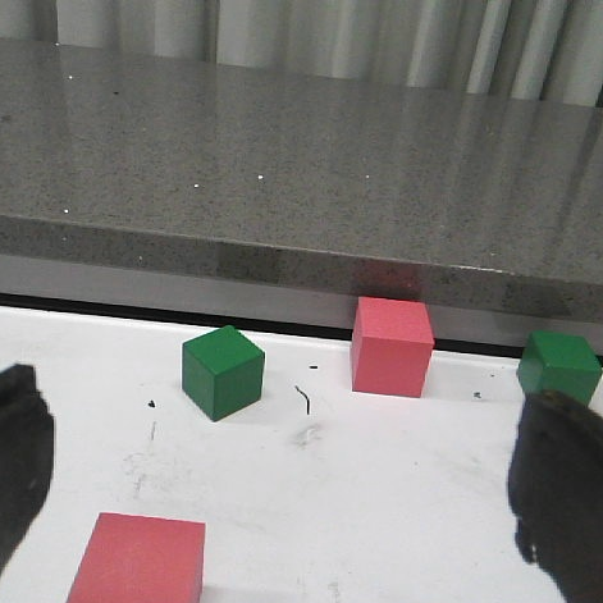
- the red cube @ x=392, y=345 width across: 66 mm
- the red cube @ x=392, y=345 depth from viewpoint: 509 mm
